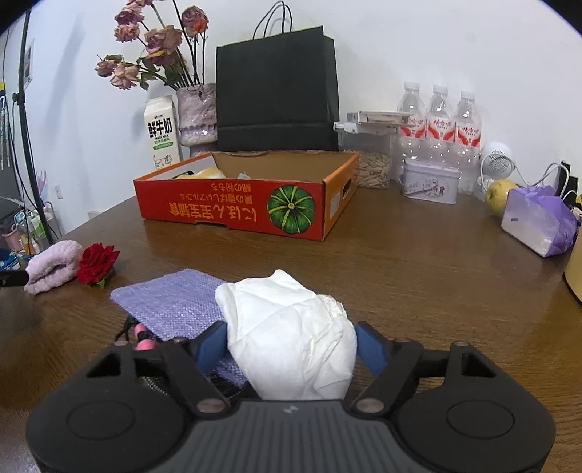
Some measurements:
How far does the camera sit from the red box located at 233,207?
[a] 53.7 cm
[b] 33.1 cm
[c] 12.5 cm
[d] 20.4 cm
[b]
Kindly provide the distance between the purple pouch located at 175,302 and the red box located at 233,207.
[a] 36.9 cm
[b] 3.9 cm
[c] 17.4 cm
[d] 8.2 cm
[c]
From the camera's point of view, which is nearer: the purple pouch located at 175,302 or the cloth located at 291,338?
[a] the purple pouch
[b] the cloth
[b]
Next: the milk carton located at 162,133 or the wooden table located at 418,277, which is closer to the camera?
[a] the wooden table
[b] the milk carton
[a]
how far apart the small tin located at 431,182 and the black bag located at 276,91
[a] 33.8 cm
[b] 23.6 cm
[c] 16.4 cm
[a]
